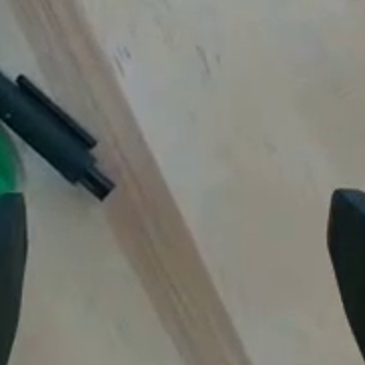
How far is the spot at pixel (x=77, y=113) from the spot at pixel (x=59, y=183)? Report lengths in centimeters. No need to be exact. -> 2cm
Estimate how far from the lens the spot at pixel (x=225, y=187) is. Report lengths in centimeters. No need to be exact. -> 19cm
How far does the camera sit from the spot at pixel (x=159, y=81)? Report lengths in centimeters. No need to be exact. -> 19cm
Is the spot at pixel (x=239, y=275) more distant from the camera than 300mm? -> No
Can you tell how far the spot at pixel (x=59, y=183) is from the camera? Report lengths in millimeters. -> 188mm
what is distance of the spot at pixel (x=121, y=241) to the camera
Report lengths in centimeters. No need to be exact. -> 19cm
